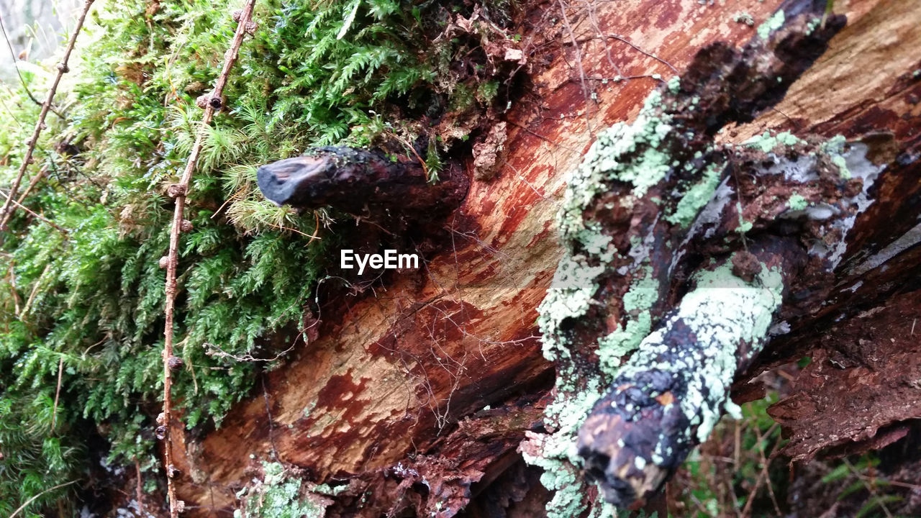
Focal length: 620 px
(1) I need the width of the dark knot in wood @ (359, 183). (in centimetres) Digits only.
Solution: 2.1
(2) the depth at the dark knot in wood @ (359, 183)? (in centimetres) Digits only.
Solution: 20.5
